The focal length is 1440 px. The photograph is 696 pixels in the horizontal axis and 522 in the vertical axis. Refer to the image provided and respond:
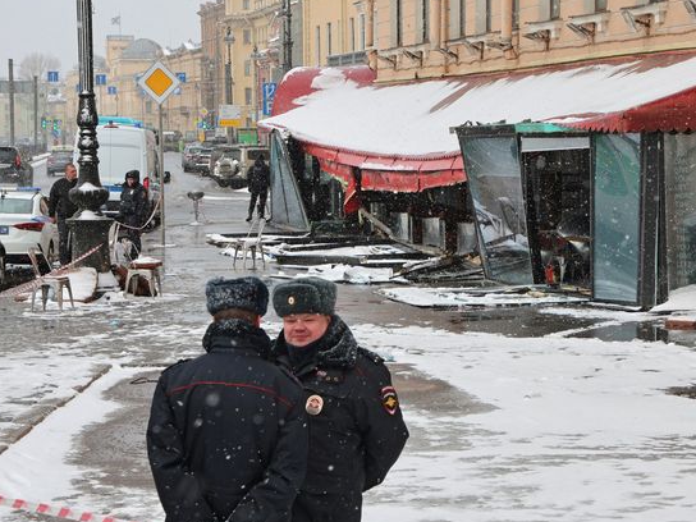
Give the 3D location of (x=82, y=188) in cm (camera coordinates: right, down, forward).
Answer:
(-360, -98, 1964)

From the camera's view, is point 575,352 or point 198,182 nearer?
point 575,352

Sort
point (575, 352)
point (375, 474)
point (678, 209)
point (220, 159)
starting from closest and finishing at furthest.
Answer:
point (375, 474), point (575, 352), point (678, 209), point (220, 159)

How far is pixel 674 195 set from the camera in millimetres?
16200

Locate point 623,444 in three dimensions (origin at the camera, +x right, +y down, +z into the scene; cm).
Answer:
(177, 118, 918)

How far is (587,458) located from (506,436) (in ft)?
2.75

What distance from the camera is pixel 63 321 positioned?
1614 centimetres

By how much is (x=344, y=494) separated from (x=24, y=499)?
11.5 ft

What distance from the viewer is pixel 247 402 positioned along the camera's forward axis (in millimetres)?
4502

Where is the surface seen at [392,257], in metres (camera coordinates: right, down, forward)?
(0.78, -0.06, 25.36)

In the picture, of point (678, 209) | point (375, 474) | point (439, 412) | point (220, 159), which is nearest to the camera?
point (375, 474)

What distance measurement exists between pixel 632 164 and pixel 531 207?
2941 millimetres

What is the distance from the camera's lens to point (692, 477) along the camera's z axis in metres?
8.21

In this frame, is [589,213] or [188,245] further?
[188,245]

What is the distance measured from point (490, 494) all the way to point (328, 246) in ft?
65.9

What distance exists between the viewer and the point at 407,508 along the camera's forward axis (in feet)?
25.0

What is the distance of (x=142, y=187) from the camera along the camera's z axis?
2493 centimetres

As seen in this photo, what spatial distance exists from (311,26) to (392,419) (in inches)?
1898

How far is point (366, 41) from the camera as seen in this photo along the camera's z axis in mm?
34417

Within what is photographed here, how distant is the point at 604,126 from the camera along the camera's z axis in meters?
15.9

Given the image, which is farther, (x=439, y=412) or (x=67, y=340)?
(x=67, y=340)

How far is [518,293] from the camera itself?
60.7ft

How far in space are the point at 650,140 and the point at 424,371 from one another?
5157 mm
